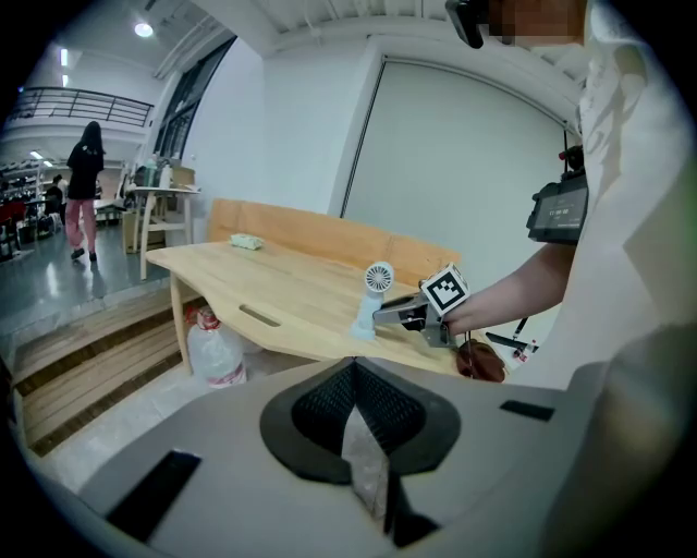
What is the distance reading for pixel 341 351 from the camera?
31.2cm

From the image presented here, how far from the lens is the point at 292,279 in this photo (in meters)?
0.590

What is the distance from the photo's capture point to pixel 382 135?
99.7 cm

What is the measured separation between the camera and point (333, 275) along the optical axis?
0.767 meters

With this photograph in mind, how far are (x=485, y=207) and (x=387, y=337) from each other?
1.192m

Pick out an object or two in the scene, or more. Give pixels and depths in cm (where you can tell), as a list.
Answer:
- plastic bottle (212, 350): 53.3 cm
- person (82, 184)
- table (284, 289): 50.4 cm
- fan (377, 280): 33.0 cm

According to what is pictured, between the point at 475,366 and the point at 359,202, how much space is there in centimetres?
118.0

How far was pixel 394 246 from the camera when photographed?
0.941 meters

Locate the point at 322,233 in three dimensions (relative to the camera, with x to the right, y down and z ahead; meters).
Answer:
(-0.180, -0.282, 1.016)

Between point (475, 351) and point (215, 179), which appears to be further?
point (215, 179)

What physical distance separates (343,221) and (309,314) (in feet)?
2.348

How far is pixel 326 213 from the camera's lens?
1.026 meters

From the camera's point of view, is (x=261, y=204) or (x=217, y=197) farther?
(x=217, y=197)

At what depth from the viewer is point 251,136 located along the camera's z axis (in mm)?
1044

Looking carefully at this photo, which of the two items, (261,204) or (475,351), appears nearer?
(475,351)

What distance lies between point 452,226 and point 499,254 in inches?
16.54

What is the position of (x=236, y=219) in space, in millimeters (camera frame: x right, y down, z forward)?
(-939, -481, 1153)

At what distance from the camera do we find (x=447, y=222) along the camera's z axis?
1028mm
